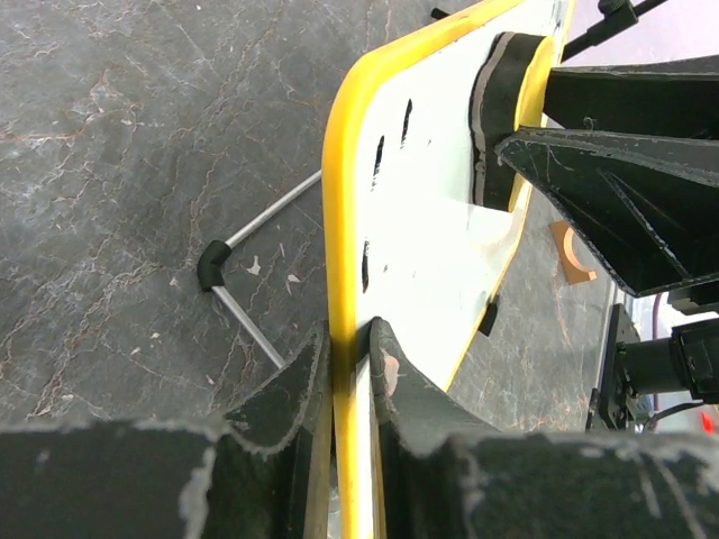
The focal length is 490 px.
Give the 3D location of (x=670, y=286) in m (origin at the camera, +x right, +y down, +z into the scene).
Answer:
(0.111, 0.006, 0.173)

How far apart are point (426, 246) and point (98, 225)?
5.45 inches

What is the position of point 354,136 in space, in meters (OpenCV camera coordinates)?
(-0.001, -0.026, 0.096)

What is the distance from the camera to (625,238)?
179mm

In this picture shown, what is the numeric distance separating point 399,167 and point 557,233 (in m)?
0.494

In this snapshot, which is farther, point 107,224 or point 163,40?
point 163,40

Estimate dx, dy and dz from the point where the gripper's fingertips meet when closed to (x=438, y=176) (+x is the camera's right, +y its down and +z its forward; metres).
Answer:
(0.028, -0.049, 0.006)

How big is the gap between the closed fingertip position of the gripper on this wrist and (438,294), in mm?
62

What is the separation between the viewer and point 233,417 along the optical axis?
0.080m

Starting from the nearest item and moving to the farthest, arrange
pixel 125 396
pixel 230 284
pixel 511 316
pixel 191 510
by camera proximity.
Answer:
pixel 191 510, pixel 125 396, pixel 230 284, pixel 511 316

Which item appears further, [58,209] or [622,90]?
[58,209]

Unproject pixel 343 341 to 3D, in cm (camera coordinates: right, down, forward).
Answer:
(-0.4, 1.9, 12.5)

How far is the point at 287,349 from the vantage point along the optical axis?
0.254 m

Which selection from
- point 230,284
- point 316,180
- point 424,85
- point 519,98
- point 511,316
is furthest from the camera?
point 511,316

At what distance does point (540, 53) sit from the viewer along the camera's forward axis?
0.167m

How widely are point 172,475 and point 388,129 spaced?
0.092 m

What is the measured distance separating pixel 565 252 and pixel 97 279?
500 mm

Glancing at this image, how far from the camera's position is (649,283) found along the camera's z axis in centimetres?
17.8

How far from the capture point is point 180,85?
252mm

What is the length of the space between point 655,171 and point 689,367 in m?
0.466

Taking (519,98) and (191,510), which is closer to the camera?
(191,510)

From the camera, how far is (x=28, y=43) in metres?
0.203

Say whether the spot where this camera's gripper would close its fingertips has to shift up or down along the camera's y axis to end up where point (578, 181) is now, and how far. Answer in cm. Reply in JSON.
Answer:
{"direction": "up", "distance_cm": 5.0}

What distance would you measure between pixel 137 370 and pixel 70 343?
2.8 cm

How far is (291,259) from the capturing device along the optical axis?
274 mm

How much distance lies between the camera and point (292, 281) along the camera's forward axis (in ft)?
0.885

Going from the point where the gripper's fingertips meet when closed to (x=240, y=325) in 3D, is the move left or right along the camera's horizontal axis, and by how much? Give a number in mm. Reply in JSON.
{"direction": "left", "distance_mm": 55}
